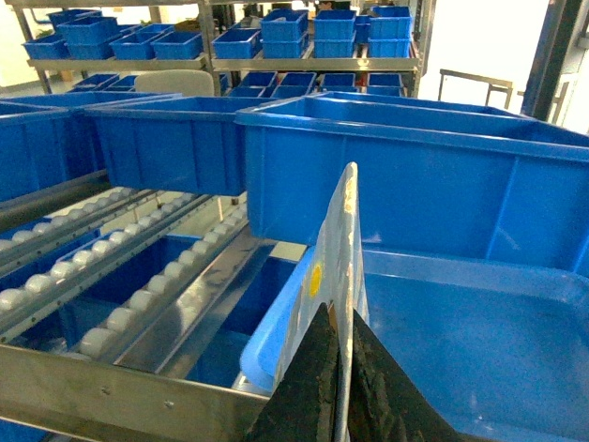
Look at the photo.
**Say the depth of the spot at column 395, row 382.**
About 7.0 cm.

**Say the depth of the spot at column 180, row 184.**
About 80.0 cm.

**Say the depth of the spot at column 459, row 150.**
About 42.3 cm.

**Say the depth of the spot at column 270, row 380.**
About 28.9 cm.

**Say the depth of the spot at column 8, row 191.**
About 70.8 cm.

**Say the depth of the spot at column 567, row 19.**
About 72.3 cm.

